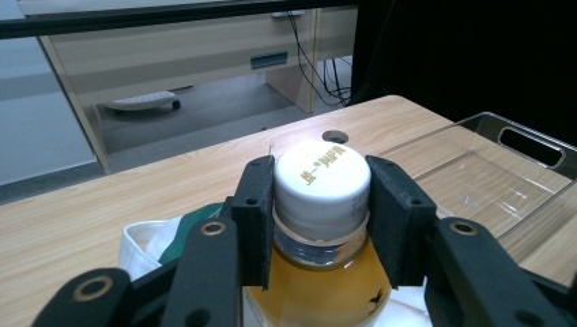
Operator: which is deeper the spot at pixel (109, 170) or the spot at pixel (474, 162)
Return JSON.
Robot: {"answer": "spot at pixel (109, 170)"}
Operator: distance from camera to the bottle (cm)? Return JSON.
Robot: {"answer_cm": 8.2}
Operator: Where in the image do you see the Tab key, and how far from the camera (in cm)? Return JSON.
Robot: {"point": null, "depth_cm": null}
